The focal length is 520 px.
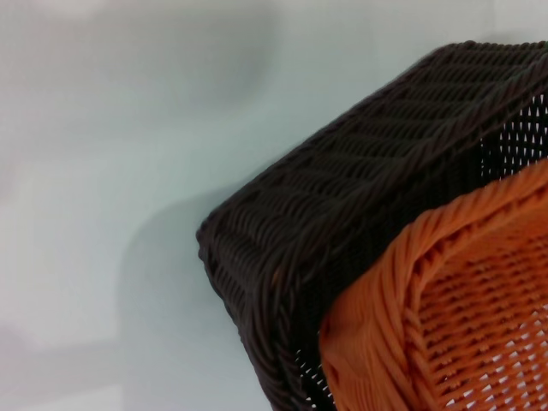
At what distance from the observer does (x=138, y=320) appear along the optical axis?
0.280 meters

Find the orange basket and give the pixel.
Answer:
(454,300)

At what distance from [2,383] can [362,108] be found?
241 mm

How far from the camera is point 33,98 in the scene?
212 millimetres

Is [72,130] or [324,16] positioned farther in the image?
[324,16]

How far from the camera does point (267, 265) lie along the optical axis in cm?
19.7

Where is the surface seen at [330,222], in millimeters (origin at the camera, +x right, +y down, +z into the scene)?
(20, 6, 204)

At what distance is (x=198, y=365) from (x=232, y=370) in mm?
29

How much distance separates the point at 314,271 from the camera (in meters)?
0.201

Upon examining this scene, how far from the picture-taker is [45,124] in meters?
0.218

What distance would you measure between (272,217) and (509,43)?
0.271 m

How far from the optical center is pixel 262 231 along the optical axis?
23.6 centimetres

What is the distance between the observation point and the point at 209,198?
0.281 metres

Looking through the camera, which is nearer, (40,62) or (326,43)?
(40,62)

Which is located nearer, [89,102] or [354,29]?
[89,102]

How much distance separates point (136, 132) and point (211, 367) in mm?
159

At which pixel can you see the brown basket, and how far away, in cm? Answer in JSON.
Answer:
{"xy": [342, 223], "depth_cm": 20.5}

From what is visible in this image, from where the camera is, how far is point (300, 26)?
279 mm

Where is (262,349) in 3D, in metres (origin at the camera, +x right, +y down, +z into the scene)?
(-0.007, 0.056, 0.203)
